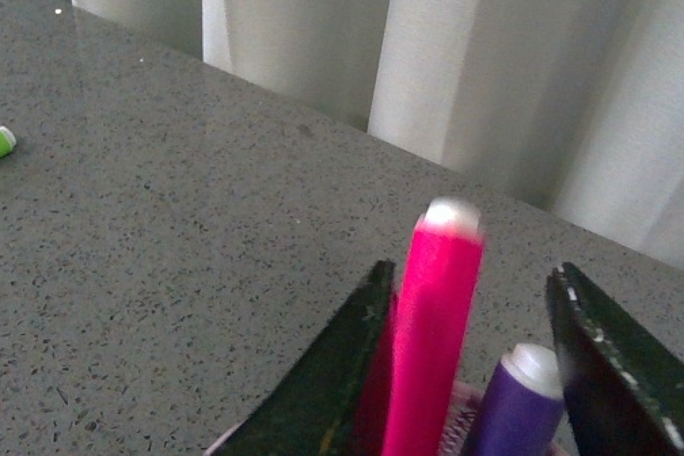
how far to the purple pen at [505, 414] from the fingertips 1.0 inches
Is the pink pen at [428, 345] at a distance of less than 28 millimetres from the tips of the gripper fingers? Yes
